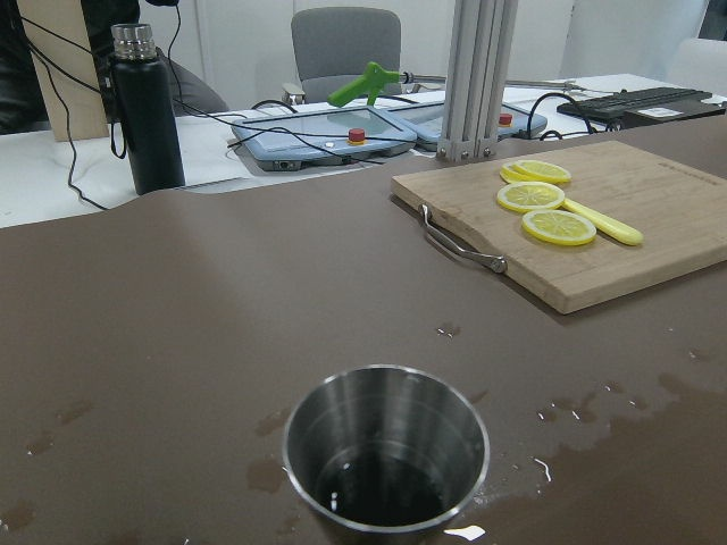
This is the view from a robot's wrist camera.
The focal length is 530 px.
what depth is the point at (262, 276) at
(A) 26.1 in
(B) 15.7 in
B

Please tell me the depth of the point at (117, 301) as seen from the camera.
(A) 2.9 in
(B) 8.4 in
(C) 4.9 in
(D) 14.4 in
D

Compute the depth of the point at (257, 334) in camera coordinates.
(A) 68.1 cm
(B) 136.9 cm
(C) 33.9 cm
C

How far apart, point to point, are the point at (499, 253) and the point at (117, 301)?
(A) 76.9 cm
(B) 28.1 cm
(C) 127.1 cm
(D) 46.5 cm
B

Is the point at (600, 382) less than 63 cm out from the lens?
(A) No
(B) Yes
B

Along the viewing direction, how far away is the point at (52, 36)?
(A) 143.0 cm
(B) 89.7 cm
B

